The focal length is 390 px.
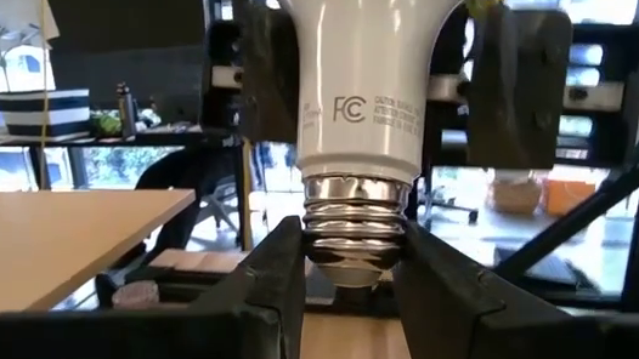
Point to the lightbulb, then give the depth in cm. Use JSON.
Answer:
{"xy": [358, 60], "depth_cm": 9.8}

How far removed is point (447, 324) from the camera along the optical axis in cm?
7.7

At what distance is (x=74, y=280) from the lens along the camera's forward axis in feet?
1.850

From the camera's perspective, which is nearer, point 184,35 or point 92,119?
point 92,119

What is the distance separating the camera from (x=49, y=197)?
0.959 meters

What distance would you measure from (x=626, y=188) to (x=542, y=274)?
8.12 inches

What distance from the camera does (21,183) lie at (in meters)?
3.145

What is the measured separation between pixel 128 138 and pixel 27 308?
1630 millimetres

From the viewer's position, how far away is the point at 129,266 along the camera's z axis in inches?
28.01

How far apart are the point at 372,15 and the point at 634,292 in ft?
2.037

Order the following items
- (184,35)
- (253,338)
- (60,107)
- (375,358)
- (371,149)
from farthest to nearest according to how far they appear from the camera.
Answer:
(184,35), (60,107), (375,358), (371,149), (253,338)

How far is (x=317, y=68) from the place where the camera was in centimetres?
10.2

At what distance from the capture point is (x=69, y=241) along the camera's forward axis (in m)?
0.685

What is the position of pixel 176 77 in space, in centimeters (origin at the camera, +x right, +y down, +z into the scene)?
(-114.9, -82.7, 310.7)

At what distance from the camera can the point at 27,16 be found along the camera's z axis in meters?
3.120

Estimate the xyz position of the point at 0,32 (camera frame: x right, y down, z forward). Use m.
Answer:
(-2.661, -1.232, 3.140)

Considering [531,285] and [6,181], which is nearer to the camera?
[531,285]

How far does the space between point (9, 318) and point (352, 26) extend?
89mm
